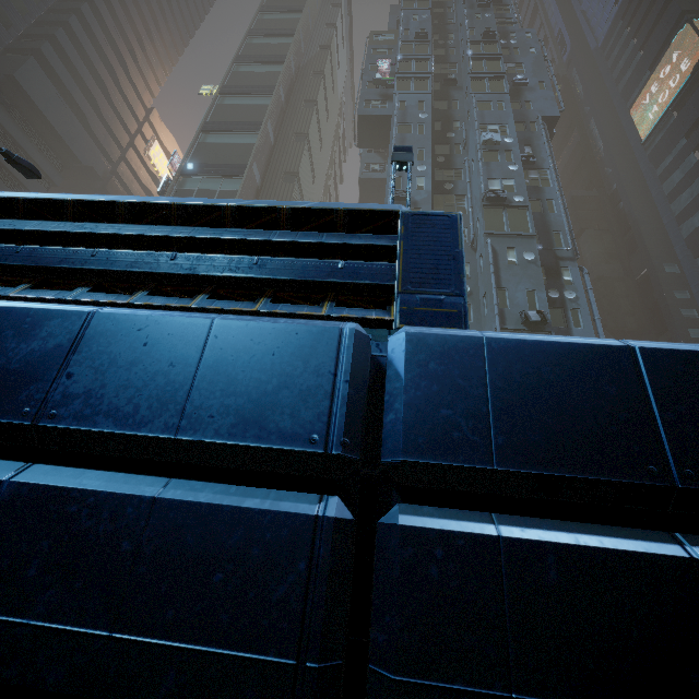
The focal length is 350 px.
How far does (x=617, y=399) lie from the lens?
5.51 feet

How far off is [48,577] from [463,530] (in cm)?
174

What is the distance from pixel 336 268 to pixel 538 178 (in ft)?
94.4

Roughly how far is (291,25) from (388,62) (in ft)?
54.7

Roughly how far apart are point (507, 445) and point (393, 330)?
41.9 inches

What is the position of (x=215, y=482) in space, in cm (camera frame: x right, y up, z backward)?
(-69, -68, -180)

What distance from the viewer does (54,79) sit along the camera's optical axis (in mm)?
37438

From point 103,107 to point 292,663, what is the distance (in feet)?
197

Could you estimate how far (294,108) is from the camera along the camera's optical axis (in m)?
37.6

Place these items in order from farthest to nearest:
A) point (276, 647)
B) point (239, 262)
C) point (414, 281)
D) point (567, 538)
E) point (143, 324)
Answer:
point (239, 262), point (414, 281), point (143, 324), point (567, 538), point (276, 647)

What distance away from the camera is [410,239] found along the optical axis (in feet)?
9.12

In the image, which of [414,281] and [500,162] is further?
[500,162]

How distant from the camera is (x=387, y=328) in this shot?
2.55m

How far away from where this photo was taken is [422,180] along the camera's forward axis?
23.4m

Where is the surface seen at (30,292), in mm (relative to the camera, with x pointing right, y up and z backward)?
(-2521, 452, -2758)

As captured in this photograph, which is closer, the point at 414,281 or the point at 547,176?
the point at 414,281

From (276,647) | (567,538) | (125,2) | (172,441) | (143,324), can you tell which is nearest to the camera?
(276,647)

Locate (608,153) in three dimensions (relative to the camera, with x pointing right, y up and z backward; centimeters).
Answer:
(2936, 2219, -3956)

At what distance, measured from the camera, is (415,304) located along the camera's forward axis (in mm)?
2498

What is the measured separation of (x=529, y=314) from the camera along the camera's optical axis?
17.8 meters

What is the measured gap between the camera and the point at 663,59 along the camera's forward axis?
36.2 metres

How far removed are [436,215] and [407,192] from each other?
440cm

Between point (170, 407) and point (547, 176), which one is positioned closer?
point (170, 407)
